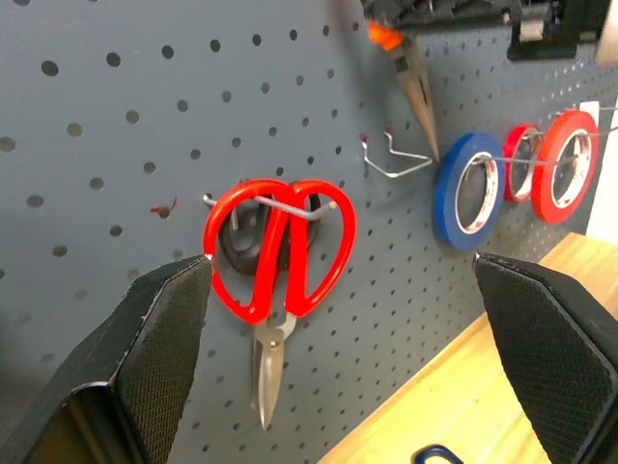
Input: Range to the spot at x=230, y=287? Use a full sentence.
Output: The spot at x=230, y=287 lies at roughly 0.226 m from the camera.
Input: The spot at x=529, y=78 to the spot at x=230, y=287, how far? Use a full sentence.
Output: The direct distance between the spot at x=529, y=78 and the spot at x=230, y=287 works out to 0.377 m.
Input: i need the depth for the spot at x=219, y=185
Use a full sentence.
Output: The spot at x=219, y=185 is at a depth of 0.211 m.
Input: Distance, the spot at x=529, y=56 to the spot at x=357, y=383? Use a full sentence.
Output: The spot at x=529, y=56 and the spot at x=357, y=383 are 0.287 m apart.
